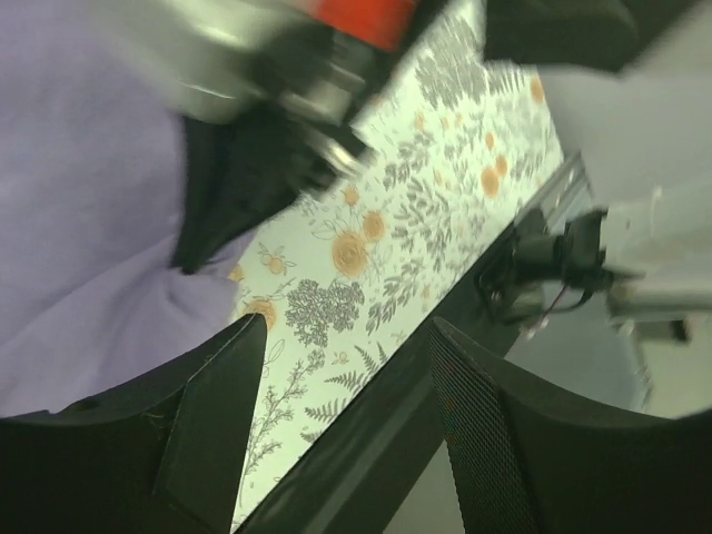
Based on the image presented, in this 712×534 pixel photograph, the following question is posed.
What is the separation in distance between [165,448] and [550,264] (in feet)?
1.76

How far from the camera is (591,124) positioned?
2.288ft

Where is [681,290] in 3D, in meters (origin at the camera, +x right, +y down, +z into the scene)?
(0.552, 0.033, 0.711)

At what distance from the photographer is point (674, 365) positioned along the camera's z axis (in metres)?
1.04

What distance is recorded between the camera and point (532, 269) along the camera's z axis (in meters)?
0.55

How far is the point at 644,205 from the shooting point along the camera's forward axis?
421 mm

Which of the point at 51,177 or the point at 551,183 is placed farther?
the point at 551,183

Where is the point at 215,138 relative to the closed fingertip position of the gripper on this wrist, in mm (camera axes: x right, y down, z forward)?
(-47, -67, 10)

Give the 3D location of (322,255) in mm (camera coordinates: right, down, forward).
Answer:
(-22, -13, 374)

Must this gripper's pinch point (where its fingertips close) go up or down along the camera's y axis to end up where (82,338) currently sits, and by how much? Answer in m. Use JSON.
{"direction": "down", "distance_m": 0.022}

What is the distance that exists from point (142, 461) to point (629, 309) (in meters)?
0.90

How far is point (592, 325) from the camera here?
748mm

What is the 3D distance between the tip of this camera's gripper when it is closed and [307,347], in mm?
217

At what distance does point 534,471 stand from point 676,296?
0.84 metres

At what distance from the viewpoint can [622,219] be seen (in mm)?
442

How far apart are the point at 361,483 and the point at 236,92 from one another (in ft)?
1.23

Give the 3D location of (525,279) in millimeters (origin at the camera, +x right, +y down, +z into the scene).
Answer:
(231, 11, 562)

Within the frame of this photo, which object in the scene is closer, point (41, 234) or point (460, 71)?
point (41, 234)

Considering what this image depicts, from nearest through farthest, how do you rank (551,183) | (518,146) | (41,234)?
1. (41,234)
2. (518,146)
3. (551,183)

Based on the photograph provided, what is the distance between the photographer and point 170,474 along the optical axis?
0.07m

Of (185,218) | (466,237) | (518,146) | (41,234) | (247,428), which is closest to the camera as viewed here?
(247,428)

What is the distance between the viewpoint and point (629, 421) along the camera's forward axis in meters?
0.06

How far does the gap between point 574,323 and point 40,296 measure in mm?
712

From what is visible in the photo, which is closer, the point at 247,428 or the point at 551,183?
the point at 247,428

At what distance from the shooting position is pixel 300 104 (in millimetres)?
101

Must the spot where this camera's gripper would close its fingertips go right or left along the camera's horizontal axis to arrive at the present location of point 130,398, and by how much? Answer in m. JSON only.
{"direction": "left", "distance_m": 0.037}

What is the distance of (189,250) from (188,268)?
1.2 cm
